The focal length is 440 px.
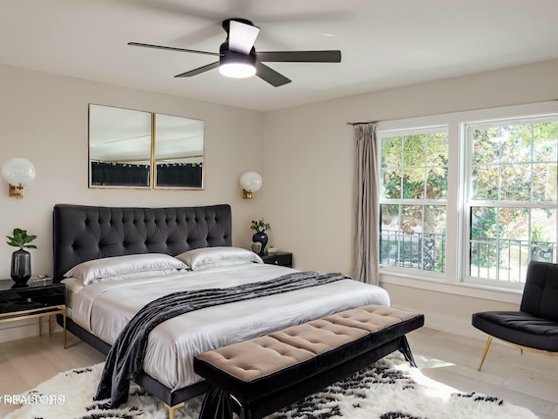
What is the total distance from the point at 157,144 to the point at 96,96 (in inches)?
32.3

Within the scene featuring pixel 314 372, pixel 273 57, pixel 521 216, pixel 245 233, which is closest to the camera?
pixel 314 372

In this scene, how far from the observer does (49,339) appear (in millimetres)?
4165

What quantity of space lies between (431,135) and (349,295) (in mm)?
2130

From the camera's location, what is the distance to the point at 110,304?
10.9 ft

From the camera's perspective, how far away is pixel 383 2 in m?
2.68

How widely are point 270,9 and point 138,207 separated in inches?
115

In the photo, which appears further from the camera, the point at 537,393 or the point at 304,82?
the point at 304,82

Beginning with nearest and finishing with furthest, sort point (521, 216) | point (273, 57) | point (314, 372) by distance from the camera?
point (314, 372) < point (273, 57) < point (521, 216)

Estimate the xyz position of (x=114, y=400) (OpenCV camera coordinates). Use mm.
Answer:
(-996, 1157, 2694)

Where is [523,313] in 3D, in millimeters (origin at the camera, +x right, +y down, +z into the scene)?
(1953, 831, 3482)

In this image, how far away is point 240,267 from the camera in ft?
15.5

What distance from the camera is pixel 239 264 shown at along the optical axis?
4.86 meters

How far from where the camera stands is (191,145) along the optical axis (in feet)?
17.8

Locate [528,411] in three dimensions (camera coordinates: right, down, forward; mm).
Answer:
(1531, 1241, 2675)

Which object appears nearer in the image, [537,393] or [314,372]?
[314,372]

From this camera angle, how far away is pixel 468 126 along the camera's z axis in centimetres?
437

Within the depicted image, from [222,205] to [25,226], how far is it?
86.8 inches

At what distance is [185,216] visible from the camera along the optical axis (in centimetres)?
524

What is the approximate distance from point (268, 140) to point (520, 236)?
3.43 meters

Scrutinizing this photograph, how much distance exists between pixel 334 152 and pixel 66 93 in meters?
2.98

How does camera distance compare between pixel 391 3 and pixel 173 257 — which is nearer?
pixel 391 3

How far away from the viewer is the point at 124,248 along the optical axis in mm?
4637
